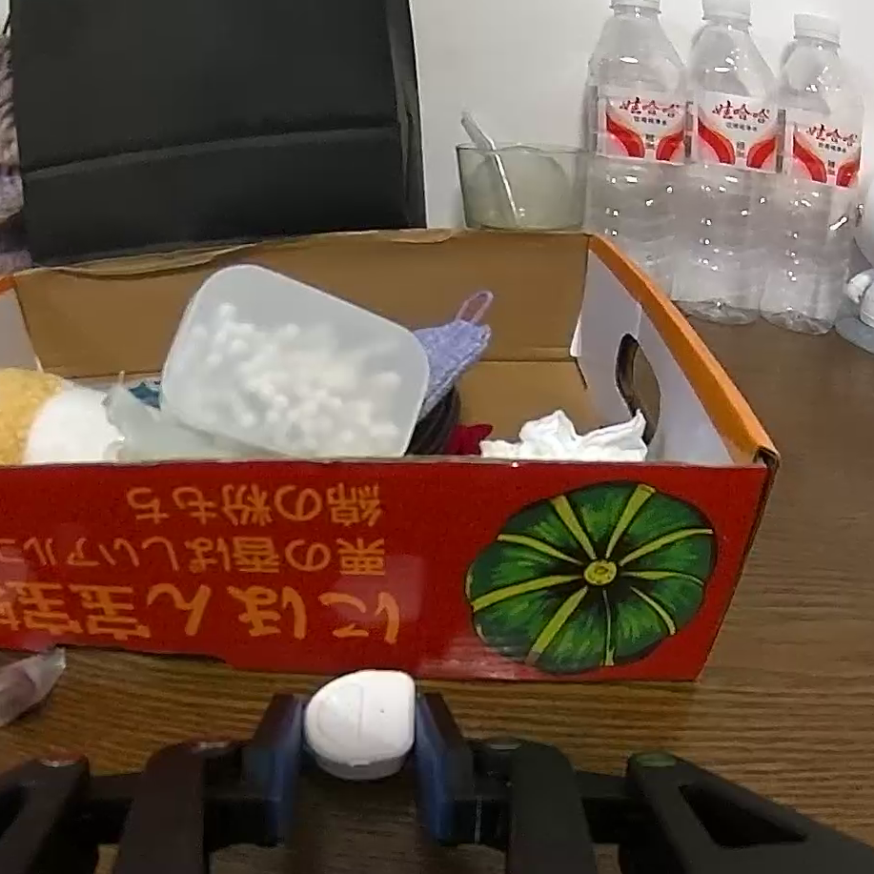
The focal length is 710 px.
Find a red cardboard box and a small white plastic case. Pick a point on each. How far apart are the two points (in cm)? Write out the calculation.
Red cardboard box: at (440, 569), depth ~ 16.4 cm
Small white plastic case: at (282, 366), depth ~ 17.8 cm
Offset in the image plane ~ 6.4 cm
Depth offset = 17.8 - 16.4 = 1.4 cm
Total distance = sqrt(offset in the image plane**2 + depth offset**2) = sqrt(6.4**2 + 1.4**2) = 6.6 cm
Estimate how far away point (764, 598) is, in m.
0.207
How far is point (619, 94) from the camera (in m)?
0.351
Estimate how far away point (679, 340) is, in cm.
20.2
